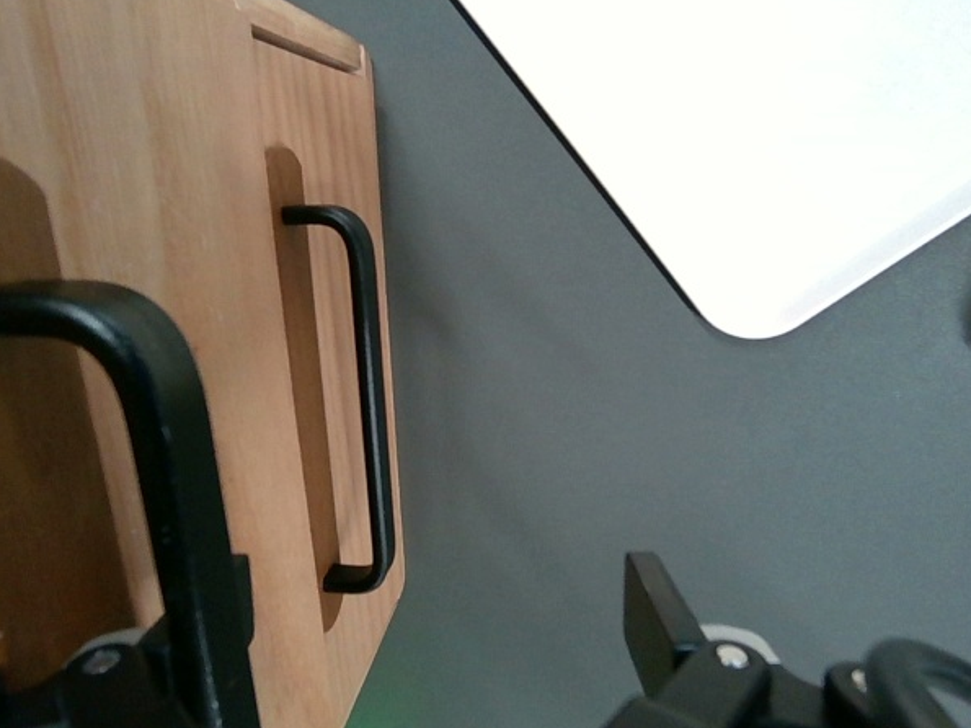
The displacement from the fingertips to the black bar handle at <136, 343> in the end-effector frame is 1.8 inches left, 2.4 inches up and 1.8 inches back.
